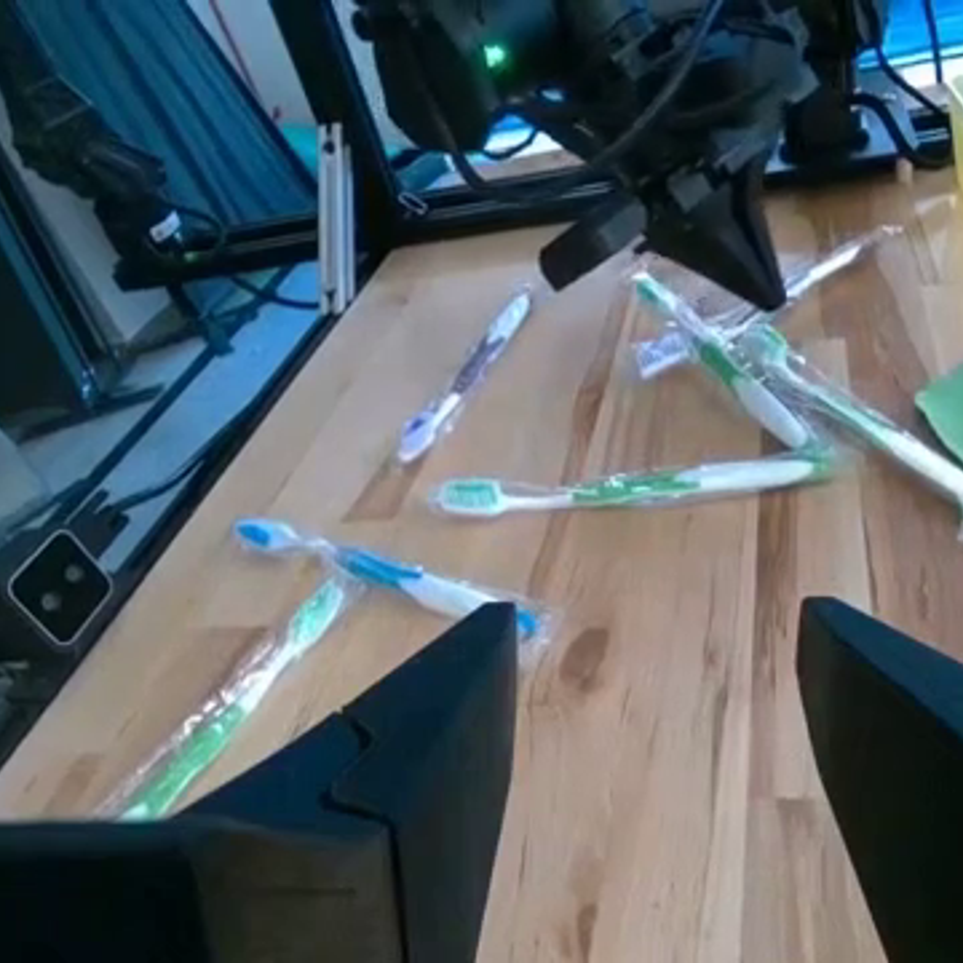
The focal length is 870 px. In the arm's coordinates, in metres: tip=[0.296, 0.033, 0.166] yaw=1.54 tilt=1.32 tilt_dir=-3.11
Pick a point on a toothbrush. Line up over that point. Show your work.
Toothbrush: pixel (432, 418)
Going straight down, the gripper lands: below the picture
Gap right in the picture ≈ -0.140 m
Gap up in the picture ≈ 0.343 m
Picture right, in the arm's axes = (cos(yaw), sin(yaw)) = (cos(1.54), sin(1.54)) = (0.031, 1.000)
Picture up, in the arm's axes = (-sin(yaw), cos(yaw)) = (-1.000, 0.031)
Move = gap right · picture right + gap up · picture up = -0.140 · (0.031, 1.000) + 0.343 · (-1.000, 0.031) = (-0.347, -0.129) m
Target = tip + move = (0.296, 0.033) + (-0.347, -0.129) = (-0.051, -0.096) m
Length of the move = √((-0.347)² + (-0.129)²) = 0.370 m
Lined up to begin with (within 0.02 m)? 0.370 ≥ 0.02, so no
